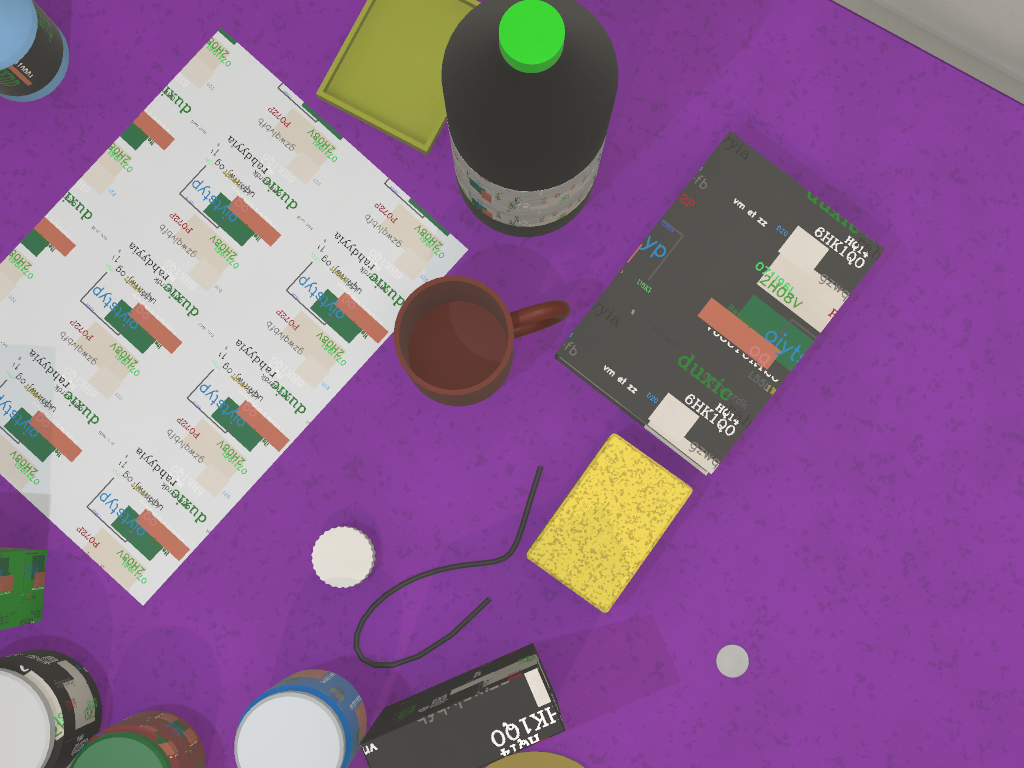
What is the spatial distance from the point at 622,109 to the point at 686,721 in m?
0.38

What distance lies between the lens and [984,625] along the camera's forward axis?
1.10 m

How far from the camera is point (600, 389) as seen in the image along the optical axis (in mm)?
1112

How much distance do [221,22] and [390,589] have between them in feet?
1.22

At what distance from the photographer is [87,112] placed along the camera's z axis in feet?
3.69

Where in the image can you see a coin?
(732, 660)

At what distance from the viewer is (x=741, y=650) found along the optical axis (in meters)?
1.10

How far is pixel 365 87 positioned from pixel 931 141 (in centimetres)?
35.6

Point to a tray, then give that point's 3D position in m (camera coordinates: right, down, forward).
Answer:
(396, 68), at (-0.072, -0.198, 1.125)

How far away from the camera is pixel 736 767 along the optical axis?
3.593 ft

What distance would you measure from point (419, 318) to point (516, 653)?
0.698 feet

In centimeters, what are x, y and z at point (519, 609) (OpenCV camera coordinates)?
(0.5, 13.8, 110.2)

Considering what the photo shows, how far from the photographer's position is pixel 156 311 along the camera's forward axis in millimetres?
1116

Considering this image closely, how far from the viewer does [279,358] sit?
3.655 ft

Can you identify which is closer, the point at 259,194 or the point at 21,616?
the point at 21,616

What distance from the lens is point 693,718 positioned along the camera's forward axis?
1.10 m

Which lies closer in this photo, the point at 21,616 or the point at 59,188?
the point at 21,616

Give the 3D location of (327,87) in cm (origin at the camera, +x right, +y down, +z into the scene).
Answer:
(-11.5, -18.5, 112.2)
